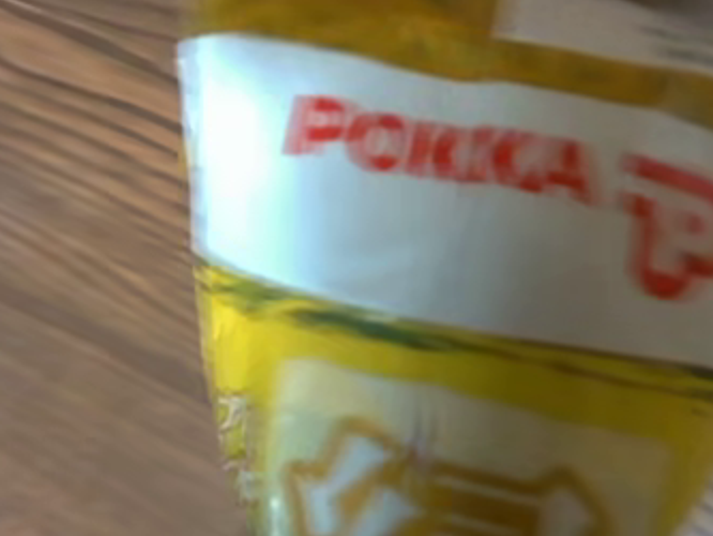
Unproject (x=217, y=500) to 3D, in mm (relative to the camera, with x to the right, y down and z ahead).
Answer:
(-37, 63, 188)

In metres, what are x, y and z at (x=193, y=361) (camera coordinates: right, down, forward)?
(-0.040, 0.023, 0.175)

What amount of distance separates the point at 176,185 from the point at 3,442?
11.8cm

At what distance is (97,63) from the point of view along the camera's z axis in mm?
158

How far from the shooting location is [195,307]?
16.8 centimetres

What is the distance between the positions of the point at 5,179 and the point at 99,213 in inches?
1.21

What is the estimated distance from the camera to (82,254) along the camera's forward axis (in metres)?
0.18

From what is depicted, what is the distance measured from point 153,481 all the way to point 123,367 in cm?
3.5

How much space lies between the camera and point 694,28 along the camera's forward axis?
10.7cm

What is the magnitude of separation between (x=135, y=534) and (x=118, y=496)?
0.044 ft

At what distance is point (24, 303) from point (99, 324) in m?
0.03

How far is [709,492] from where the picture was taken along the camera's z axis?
0.426 ft

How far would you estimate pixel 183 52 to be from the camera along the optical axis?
0.15m

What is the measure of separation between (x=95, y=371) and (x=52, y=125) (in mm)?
66

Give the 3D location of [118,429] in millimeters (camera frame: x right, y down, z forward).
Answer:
(-66, 45, 196)

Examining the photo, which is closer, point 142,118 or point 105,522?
point 142,118

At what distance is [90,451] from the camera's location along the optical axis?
0.668 ft

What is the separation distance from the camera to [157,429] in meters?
0.19

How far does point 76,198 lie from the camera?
17.4 centimetres
